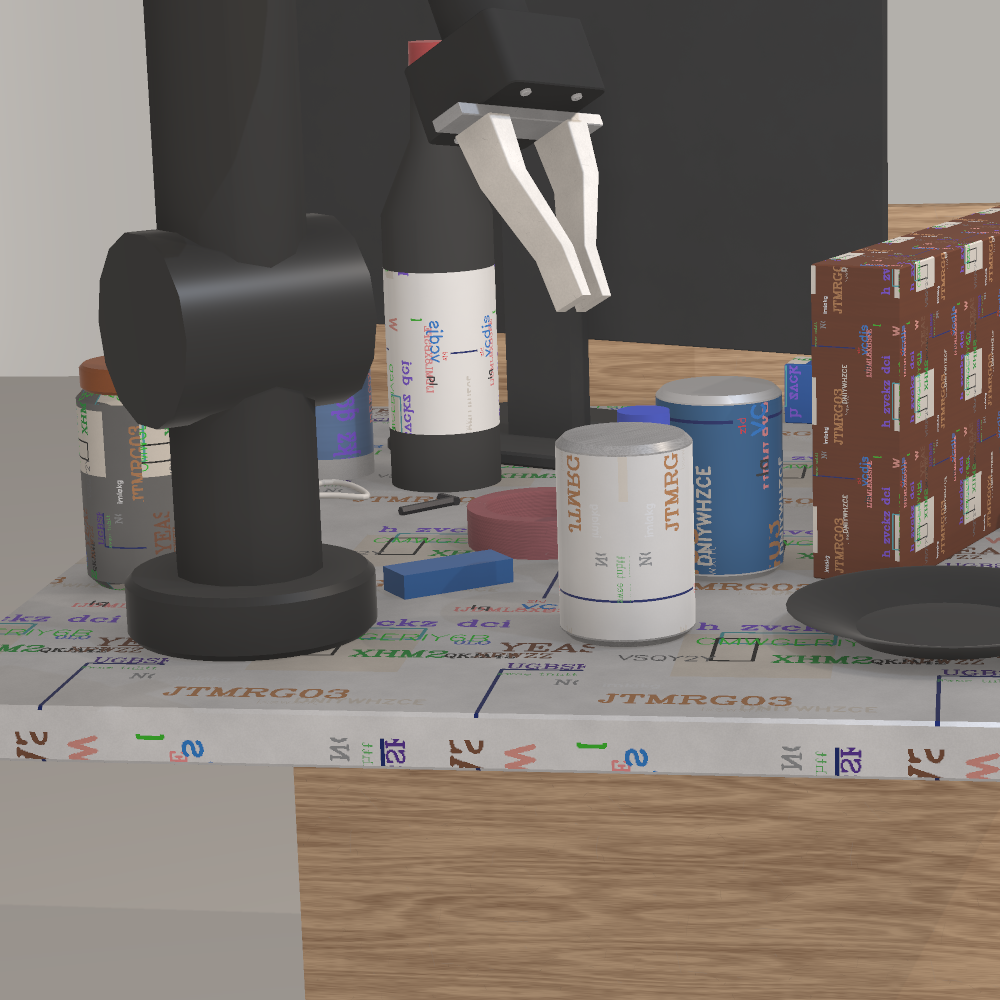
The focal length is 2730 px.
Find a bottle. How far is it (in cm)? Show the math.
Location: (440, 319)
Edge pixels: (384, 293), (494, 288)
Span in the image = √((494 - 384)² + (293 - 288)²) = 110 px
True span ≈ 7.4 cm
Distance from the camera = focal length × true span / span in the image = 2730 × 7.4 / 110 = 183.7 cm
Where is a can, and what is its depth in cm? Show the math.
Location: (733, 472)
Edge pixels: (717, 376), (723, 580)
Span in the image = √((723 - 717)² + (580 - 376)²) = 204 px
True span ≈ 12.2 cm
Distance from the camera = focal length × true span / span in the image = 2730 × 12.2 / 204 = 163.3 cm
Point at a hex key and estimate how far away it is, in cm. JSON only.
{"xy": [430, 505], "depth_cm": 180.2}
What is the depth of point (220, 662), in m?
1.460
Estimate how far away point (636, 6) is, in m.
1.896
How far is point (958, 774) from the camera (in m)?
1.319
